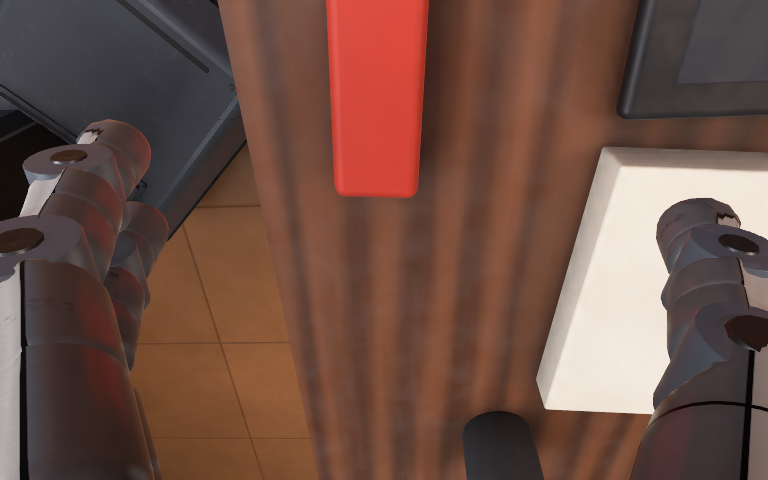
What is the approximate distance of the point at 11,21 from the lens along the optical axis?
802 mm

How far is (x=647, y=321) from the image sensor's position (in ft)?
1.327

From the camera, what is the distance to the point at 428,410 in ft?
1.764

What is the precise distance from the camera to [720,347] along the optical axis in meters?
0.074

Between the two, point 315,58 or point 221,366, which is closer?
point 315,58

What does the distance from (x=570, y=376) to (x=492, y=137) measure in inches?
9.36

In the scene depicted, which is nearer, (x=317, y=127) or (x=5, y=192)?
(x=317, y=127)

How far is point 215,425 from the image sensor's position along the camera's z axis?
70.42 inches

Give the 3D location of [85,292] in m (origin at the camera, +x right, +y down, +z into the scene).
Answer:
(-0.041, 0.007, 0.066)

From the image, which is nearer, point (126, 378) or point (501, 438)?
point (126, 378)

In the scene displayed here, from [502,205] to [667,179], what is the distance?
11.8 centimetres

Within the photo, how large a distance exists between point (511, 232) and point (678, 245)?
0.299 meters

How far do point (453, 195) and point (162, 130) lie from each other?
28.06 inches

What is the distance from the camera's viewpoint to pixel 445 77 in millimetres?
341

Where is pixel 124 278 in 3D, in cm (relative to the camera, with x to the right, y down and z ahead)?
(-5.7, 0.9, 10.5)

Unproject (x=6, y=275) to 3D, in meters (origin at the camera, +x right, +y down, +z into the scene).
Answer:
(-0.051, 0.005, 0.064)

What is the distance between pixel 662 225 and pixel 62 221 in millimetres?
132

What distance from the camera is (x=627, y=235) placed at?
1.181 ft

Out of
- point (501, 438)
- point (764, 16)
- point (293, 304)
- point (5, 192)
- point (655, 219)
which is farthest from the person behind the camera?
point (5, 192)

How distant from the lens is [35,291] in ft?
0.200

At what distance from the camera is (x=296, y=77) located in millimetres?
345

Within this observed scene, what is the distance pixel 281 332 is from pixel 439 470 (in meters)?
1.003

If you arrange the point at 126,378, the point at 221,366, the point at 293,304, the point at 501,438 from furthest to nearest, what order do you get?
the point at 221,366
the point at 501,438
the point at 293,304
the point at 126,378
